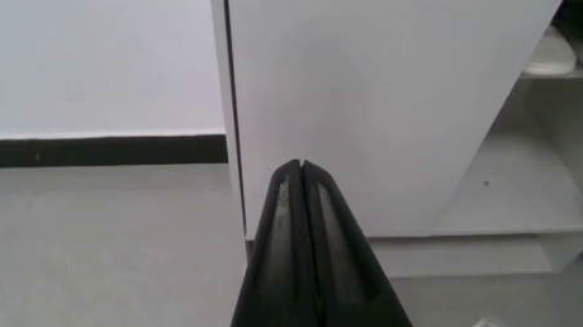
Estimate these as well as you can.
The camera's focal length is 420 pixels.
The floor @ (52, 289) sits 574 millimeters from the camera.
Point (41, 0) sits 522 millimeters from the camera.
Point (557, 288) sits 626 millimeters from the camera.
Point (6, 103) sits 622 millimeters from the camera.
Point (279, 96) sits 341 millimeters from the camera.
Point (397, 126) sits 374 millimeters from the camera.
